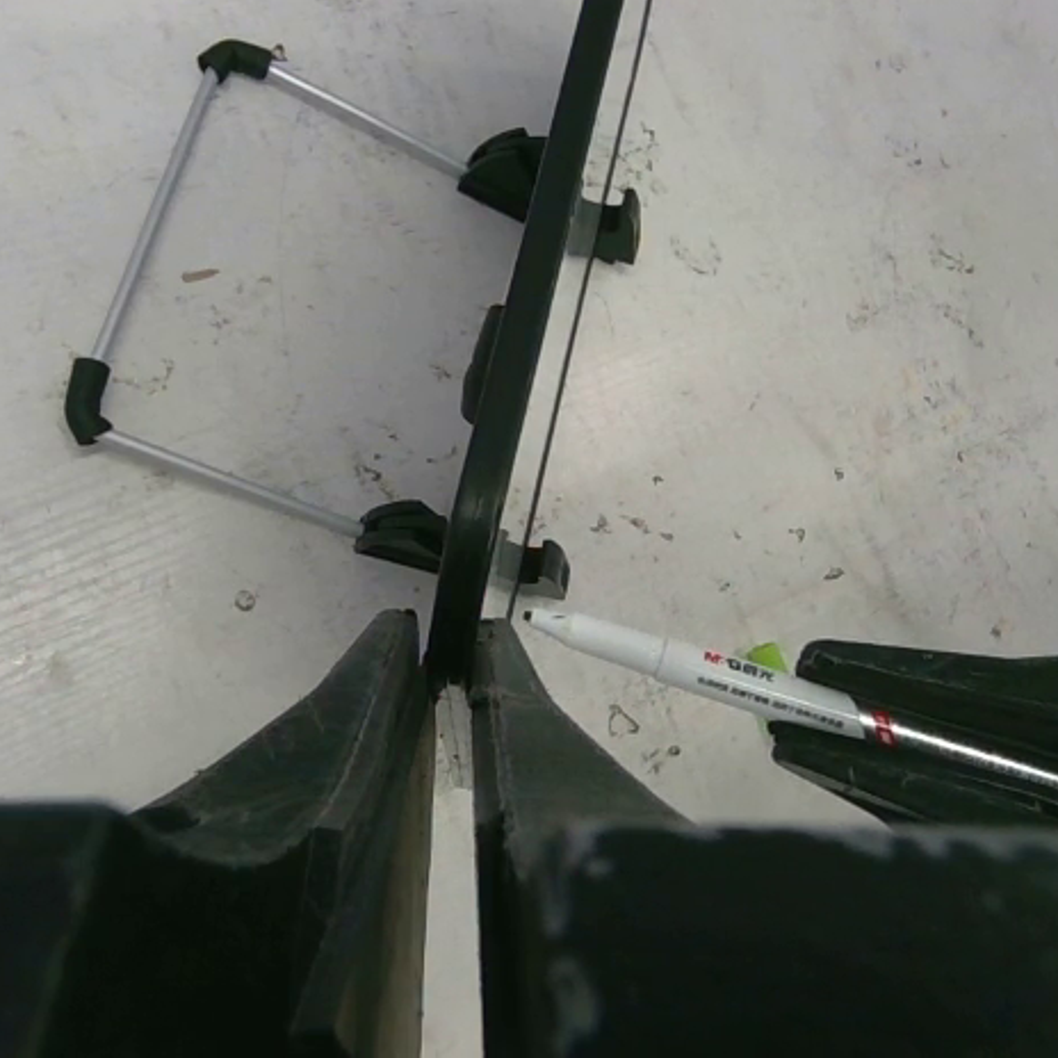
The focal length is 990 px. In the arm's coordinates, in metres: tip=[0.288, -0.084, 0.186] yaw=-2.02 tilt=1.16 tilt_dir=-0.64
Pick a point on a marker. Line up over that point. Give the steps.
Marker: pixel (739, 682)
Where the gripper would land: (234, 696)
Offset right in the image ≈ 0.079 m
Offset up in the image ≈ -0.002 m
Image right, in the arm's axes = (cos(yaw), sin(yaw)) = (cos(-2.02), sin(-2.02)) = (-0.434, -0.901)
Image up, in the arm's axes = (-sin(yaw), cos(yaw)) = (0.901, -0.434)
Move = offset right × image right + offset up × image up = 0.079 × (-0.434, -0.901) + (-0.002) × (0.901, -0.434) = (-0.036, -0.070) m
New position = tip + move = (0.288, -0.084) + (-0.036, -0.070) = (0.252, -0.154) m
Length of the move = √((-0.036)² + (-0.070)²) = 0.079 m
Already lined up (within 0.02 m)? 0.079 ≥ 0.02, so no
